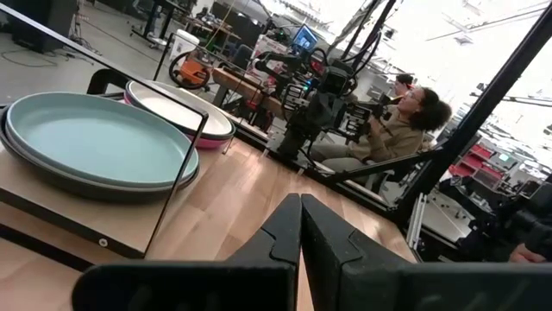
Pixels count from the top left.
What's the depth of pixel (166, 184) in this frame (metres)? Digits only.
0.281
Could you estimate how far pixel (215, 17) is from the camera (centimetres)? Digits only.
500.4
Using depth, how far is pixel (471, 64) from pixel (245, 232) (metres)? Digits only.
5.571
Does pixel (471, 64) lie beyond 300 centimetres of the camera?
yep
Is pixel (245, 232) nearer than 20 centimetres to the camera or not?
nope
